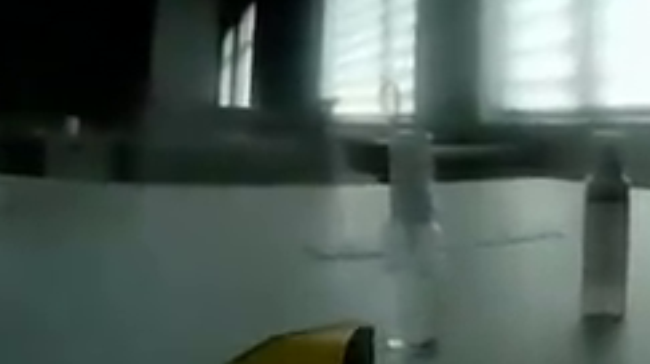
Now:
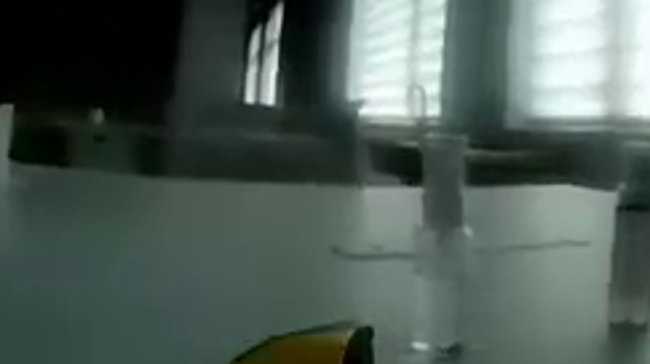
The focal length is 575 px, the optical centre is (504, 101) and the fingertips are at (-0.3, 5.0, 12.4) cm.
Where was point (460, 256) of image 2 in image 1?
[429, 252]
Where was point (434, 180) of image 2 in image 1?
[401, 177]
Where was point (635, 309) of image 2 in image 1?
[608, 300]
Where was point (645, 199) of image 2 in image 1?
[615, 189]
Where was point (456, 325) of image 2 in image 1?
[430, 321]
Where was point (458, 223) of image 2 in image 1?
[427, 219]
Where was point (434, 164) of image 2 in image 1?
[401, 161]
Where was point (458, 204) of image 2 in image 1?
[426, 201]
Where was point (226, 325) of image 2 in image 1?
[201, 330]
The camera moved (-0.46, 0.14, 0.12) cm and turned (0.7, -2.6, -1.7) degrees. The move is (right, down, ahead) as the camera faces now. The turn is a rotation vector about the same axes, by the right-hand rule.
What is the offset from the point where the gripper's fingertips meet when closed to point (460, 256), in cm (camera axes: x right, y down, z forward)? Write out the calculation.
Same point in image 1: (429, 252)
Lens distortion: small
With the camera's turn undone = (429, 252) rotated by (-0.7, 2.6, 1.7) degrees = (451, 257)
Disparity in x = 451 − 460 = -9 px, too small to triangulate
Depth by eye ≈ 30.1 cm
Right of the camera ≈ -2.4 cm
Down from the camera ≈ 8.3 cm
Offset = (right, down, depth) − fingertips = (-2.4, 8.3, 30.1) − (-0.3, 5.0, 12.4) = (-2.1, 3.3, 17.7) cm
Would the fingertips close on that exact spot? no
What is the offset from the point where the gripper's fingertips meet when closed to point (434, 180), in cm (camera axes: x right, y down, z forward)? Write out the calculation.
Same point in image 1: (401, 177)
Lens distortion: small
With the camera's turn undone = (401, 177) rotated by (-0.7, 2.6, 1.7) degrees = (425, 181)
Disparity in x = 425 − 434 = -9 px, too small to triangulate
Depth by eye ≈ 30.5 cm
Right of the camera = (x − centre x) × depth ÷ focal length = (434 − 504) × 30.5 ÷ 575 = -3.7 cm
Down from the camera = (y − centre y) × depth ÷ focal length = (180 − 101) × 30.5 ÷ 575 = 4.2 cm
Offset = (right, down, depth) − fingertips = (-3.7, 4.2, 30.5) − (-0.3, 5.0, 12.4) = (-3.4, -0.8, 18.1) cm
Would the fingertips close on that exact spot? no
